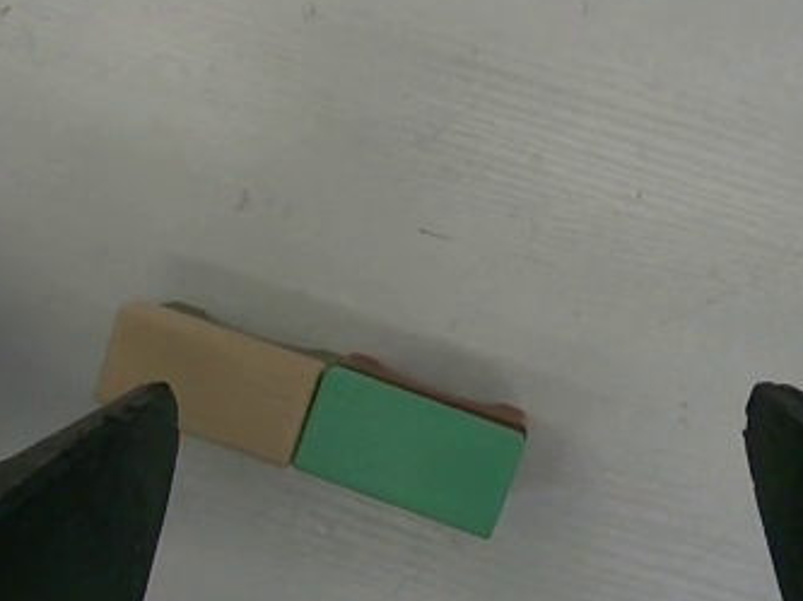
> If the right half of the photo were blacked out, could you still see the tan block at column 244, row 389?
Yes.
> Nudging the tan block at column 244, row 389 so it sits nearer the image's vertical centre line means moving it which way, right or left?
Right.
